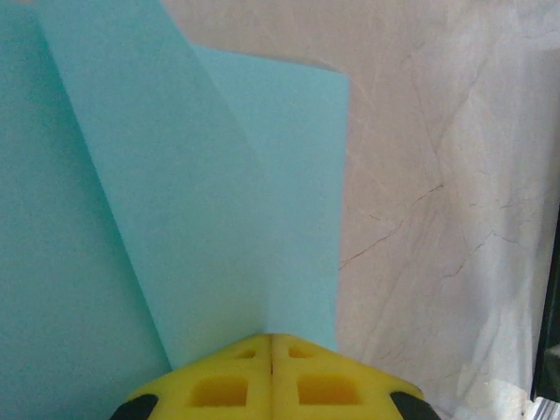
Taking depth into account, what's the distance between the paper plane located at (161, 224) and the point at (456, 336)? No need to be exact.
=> Just about 19 cm.
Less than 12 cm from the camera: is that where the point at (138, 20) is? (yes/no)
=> yes
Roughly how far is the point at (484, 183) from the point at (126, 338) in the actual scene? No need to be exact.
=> Close to 19 cm.
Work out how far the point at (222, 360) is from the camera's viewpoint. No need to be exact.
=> About 8 cm from the camera.
